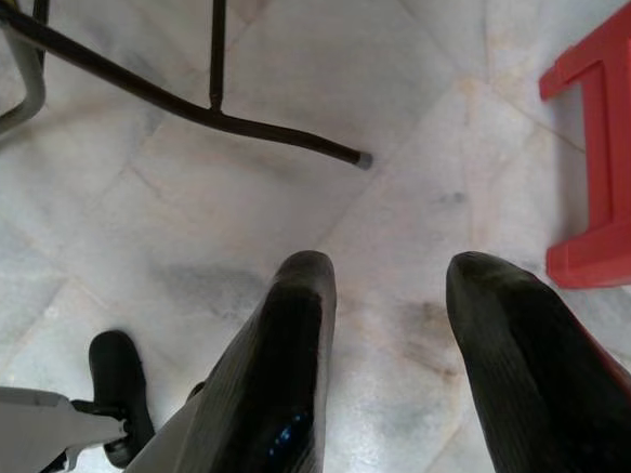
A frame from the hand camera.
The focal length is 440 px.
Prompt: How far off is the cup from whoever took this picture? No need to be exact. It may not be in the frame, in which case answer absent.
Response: absent

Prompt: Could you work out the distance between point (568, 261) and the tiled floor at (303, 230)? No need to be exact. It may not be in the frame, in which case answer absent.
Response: Approximately 379 mm.

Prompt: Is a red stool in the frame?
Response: Yep.

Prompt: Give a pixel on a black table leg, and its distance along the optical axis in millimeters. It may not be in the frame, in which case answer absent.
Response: (173, 100), 509 mm

